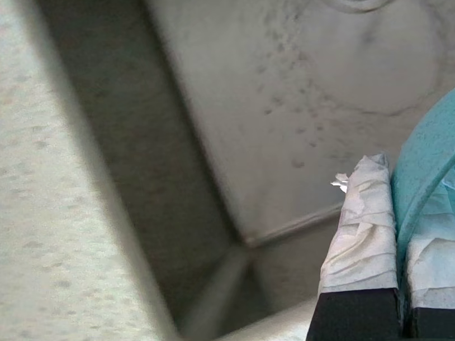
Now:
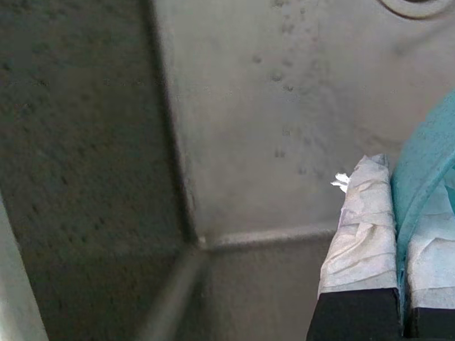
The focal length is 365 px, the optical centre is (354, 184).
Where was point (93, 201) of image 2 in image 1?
[149, 173]
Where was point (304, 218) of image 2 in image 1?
[332, 200]
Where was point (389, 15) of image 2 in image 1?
[351, 15]
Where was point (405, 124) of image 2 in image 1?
[394, 95]
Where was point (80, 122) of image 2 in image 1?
[129, 117]
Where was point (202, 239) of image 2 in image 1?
[249, 239]
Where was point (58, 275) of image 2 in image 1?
[132, 209]
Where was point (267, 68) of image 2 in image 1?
[266, 82]
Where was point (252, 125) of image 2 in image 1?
[266, 131]
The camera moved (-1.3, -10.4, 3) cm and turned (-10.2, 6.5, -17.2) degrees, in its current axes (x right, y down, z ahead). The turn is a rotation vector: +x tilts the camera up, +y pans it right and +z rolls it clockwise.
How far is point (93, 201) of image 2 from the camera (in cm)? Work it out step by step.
In image 1: (149, 173)
Lens distortion: small
With the camera's turn undone = (149, 173) rotated by (10.2, -6.5, 17.2) degrees = (106, 30)
Shift in y = 30 − 201 = -171 px
Pixels from centre = 30 − 184 = -154 px
Depth = (focal length × move down − pixels from centre × move ahead) / shift = (365 × (-10.4) − (-154) × 3) / (-171) = (-3796 − (-462)) / (-171) = -3334 / (-171) = 19.5 cm
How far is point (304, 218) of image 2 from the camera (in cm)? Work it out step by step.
In image 1: (332, 200)
Lens distortion: small
With the camera's turn undone = (332, 200) rotated by (10.2, -6.5, 17.2) degrees = (296, 122)
Shift in y = 122 − 218 = -96 px
Pixels from centre = 122 − 184 = -62 px
Depth = (focal length × move down − pixels from centre × move ahead) / shift = (365 × (-10.4) − (-62) × 3) / (-96) = (-3796 − (-186)) / (-96) = -3610 / (-96) = 37.6 cm
